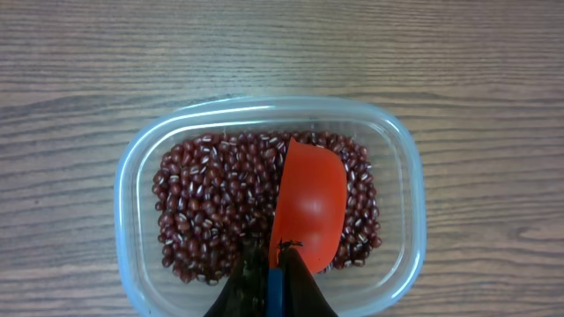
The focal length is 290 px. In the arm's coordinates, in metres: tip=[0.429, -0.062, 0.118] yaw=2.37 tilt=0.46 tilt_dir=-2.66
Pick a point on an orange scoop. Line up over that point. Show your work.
Orange scoop: pixel (312, 197)
Where the gripper would land: (258, 214)
Offset right in the image ≈ 0.017 m
Offset up in the image ≈ 0.019 m
Image right, in the arm's axes = (cos(yaw), sin(yaw)) = (cos(2.37), sin(2.37)) = (-0.717, 0.697)
Image up, in the arm's axes = (-sin(yaw), cos(yaw)) = (-0.697, -0.717)
Move = offset right × image right + offset up × image up = 0.017 × (-0.717, 0.697) + 0.019 × (-0.697, -0.717) = (-0.025, -0.002) m
Target = tip + move = (0.429, -0.062) + (-0.025, -0.002) = (0.404, -0.064) m
Distance to move = √((-0.025)² + (-0.002)²) = 0.025 m
Lined up before moving (within 0.02 m)? 0.025 ≥ 0.02, so no
